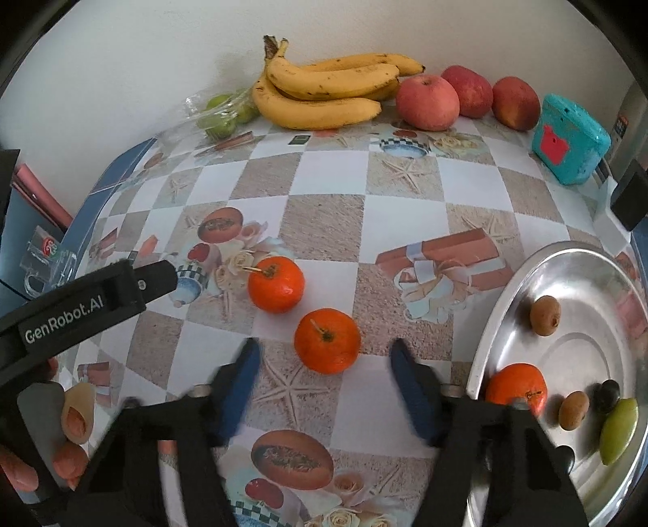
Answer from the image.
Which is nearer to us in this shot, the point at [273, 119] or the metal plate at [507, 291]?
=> metal plate at [507, 291]
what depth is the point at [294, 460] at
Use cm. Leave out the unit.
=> 12.1
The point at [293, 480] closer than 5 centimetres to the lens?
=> no
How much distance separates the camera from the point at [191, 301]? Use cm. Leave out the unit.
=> 18.6
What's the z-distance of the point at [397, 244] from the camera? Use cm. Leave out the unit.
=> 16.9
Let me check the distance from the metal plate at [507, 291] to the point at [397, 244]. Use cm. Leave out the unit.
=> 8.3
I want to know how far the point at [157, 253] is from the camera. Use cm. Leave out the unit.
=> 22.1
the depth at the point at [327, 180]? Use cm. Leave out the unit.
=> 20.8
